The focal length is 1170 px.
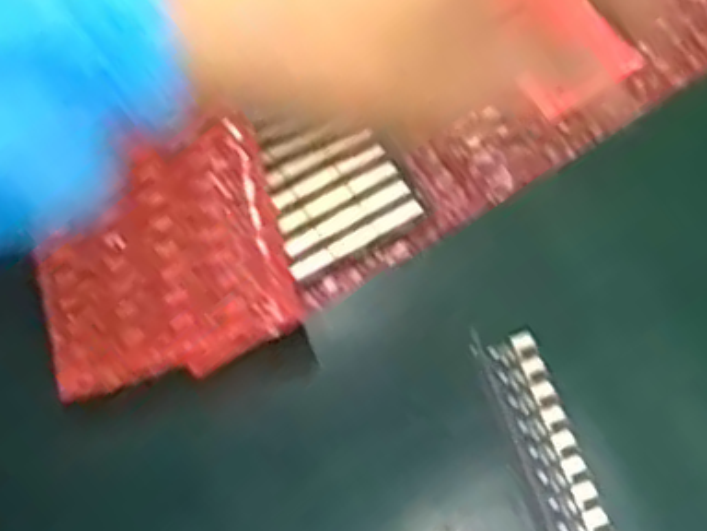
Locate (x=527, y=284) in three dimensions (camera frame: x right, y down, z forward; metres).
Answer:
(0.096, 0.011, 0.645)

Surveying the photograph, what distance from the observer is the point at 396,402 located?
625mm

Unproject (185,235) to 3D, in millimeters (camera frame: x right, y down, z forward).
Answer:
(-63, -11, 437)

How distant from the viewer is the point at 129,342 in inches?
16.95

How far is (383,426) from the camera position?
2.023 ft

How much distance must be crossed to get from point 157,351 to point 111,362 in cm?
1.7

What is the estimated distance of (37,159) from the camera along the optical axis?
0.216m

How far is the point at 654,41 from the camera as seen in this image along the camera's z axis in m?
0.479

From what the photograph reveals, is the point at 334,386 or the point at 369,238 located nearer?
the point at 369,238

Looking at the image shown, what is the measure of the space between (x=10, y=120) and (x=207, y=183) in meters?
0.232

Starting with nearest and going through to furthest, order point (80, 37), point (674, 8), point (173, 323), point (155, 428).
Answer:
1. point (80, 37)
2. point (173, 323)
3. point (674, 8)
4. point (155, 428)

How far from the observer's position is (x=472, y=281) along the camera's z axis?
0.658 m

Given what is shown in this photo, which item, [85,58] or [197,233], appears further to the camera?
[197,233]

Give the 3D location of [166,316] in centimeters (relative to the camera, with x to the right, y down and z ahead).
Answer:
(-6.9, 1.9, 43.2)

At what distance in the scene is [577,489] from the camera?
411mm

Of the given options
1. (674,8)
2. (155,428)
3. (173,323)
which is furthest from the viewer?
(155,428)

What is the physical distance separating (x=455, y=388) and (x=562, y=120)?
0.652 ft

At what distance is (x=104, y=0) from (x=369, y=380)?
445mm

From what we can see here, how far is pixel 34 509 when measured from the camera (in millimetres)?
605

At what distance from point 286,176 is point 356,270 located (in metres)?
0.048

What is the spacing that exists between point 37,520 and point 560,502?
310 millimetres

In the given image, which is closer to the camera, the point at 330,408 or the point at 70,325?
the point at 70,325

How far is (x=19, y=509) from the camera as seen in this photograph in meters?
0.605
